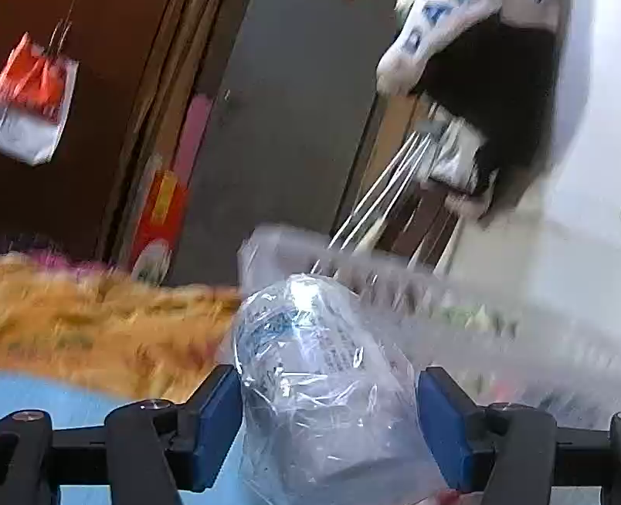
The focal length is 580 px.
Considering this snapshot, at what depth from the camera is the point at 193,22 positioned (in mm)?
2509

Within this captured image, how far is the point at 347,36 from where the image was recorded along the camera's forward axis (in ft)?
8.722

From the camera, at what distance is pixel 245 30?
8.335ft

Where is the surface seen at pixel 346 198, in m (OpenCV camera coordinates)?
(0.177, -0.268, 2.835)

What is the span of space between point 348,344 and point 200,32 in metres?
2.661

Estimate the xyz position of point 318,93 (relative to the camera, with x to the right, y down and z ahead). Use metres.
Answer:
(0.036, -0.767, 2.699)

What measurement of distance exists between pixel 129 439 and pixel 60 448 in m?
0.014

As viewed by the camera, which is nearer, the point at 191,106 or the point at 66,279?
the point at 66,279

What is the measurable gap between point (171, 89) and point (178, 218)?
59.6cm

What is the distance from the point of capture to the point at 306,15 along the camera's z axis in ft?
8.488

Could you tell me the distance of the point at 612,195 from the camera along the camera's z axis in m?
1.105

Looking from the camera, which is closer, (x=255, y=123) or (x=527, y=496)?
(x=527, y=496)

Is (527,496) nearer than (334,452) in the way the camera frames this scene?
Yes

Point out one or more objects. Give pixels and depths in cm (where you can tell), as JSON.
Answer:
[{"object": "basket", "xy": [523, 327]}, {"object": "orange patterned quilt", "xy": [59, 327], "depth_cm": 99.2}]

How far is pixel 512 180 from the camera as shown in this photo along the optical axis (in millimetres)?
1487

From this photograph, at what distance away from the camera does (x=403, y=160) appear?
6.485ft

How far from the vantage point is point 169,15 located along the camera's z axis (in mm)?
2284

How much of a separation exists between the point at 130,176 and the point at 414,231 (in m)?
1.323
